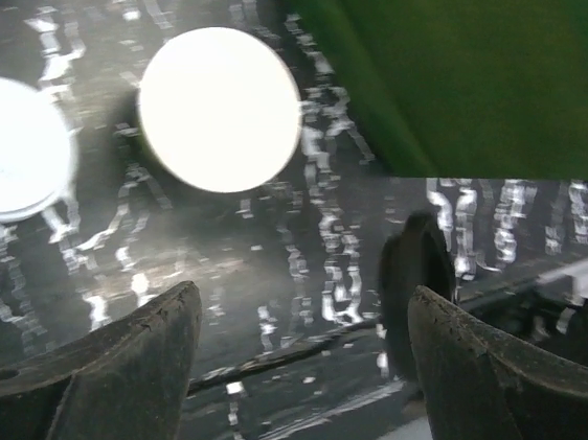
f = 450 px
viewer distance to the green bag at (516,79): 26.3 cm
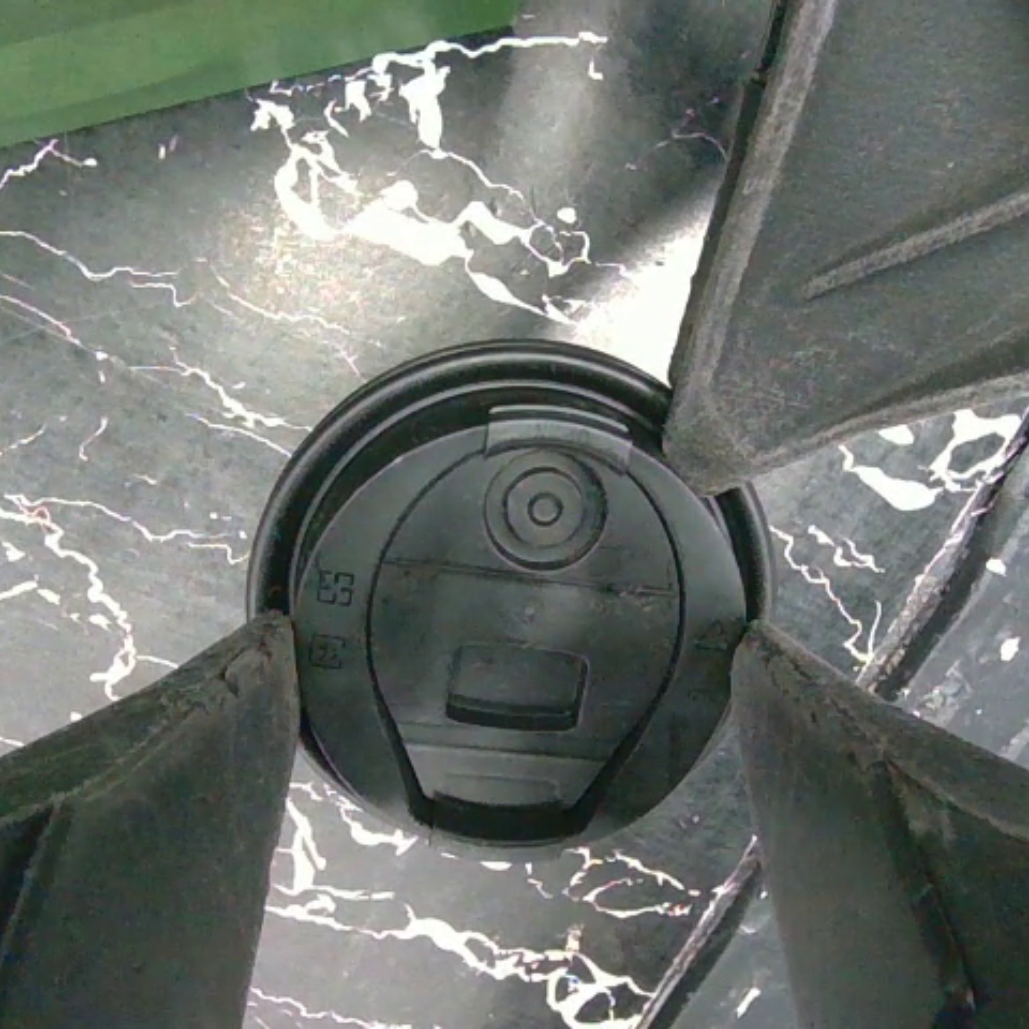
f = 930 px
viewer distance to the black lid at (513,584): 14.1 cm
